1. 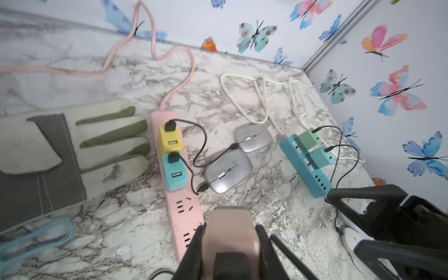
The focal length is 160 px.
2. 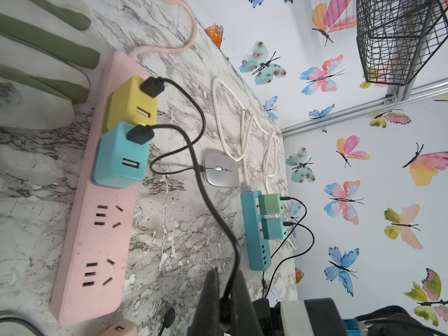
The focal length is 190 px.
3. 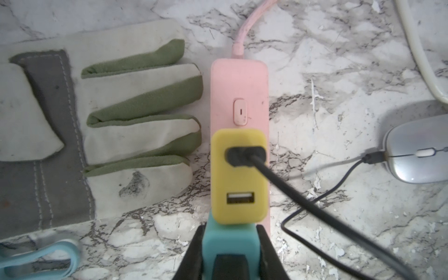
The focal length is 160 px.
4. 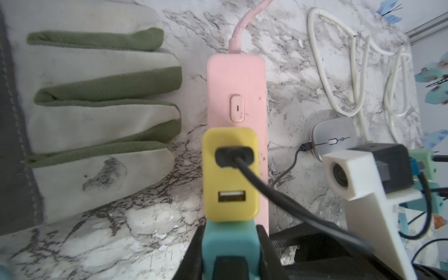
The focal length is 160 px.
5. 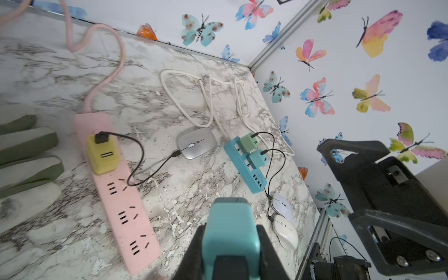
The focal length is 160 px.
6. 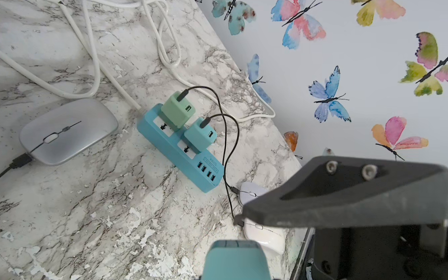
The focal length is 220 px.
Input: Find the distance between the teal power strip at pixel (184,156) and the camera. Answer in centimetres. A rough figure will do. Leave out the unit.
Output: 37
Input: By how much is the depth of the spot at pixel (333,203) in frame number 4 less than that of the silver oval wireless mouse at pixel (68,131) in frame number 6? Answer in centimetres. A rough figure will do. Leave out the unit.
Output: 4
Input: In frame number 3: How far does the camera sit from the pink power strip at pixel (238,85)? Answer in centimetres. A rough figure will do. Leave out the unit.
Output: 12
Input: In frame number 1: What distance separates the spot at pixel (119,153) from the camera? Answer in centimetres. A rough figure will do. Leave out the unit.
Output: 24
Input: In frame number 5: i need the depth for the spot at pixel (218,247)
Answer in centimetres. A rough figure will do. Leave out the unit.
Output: 7
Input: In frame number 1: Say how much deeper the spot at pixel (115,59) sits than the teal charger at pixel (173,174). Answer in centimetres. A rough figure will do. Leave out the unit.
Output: 12
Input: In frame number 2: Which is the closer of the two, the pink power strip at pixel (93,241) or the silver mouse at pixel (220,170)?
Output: pink power strip
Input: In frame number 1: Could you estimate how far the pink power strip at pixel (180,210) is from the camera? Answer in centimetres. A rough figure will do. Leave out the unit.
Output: 23
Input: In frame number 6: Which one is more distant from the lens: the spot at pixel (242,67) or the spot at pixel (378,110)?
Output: spot at pixel (242,67)
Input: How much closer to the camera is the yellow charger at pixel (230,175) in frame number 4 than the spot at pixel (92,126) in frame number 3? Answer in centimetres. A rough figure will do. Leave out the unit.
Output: 5
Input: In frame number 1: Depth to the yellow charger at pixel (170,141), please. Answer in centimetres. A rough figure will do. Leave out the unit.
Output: 22
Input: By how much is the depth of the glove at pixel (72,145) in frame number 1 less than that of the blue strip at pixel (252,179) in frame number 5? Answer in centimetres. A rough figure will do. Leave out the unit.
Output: 21
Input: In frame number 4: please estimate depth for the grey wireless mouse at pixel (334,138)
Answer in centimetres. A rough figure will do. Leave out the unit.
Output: 22
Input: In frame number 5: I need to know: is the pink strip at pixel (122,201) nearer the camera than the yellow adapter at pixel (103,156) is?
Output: no
